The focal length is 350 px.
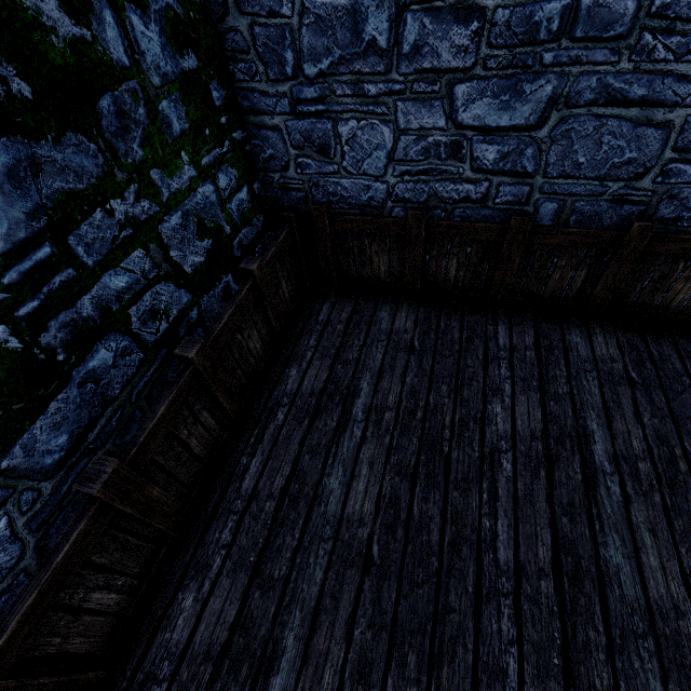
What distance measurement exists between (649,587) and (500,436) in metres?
1.23

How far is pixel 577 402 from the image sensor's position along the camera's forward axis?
3.09 m

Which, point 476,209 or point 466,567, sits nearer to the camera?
point 466,567

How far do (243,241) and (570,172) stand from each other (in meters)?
2.94

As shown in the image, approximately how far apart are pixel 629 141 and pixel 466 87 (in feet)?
4.14

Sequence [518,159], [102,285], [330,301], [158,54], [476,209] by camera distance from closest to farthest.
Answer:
[102,285] → [158,54] → [518,159] → [476,209] → [330,301]

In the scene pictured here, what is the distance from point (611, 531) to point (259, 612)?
8.17ft

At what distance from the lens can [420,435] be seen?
3.03 meters

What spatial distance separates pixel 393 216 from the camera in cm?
349

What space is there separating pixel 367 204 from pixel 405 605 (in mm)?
3350

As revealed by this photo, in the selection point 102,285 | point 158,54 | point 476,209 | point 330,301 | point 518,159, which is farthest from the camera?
point 330,301

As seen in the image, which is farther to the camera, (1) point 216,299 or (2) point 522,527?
(1) point 216,299

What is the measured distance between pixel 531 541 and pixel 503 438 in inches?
30.4

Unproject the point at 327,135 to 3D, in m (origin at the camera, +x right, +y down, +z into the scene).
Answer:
(-0.16, -1.88, 3.09)

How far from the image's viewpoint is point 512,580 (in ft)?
7.54

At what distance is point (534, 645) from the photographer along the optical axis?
2.08 m

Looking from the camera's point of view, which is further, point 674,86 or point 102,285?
point 674,86

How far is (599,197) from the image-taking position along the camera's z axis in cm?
286

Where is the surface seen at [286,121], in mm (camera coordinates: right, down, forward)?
(-527, -2005, 3092)

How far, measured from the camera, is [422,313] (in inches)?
157

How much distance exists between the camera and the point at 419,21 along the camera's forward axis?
2.37 meters

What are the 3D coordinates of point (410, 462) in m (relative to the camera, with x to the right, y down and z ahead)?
(0.54, 0.97, 2.88)

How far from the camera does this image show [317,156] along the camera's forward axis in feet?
10.6
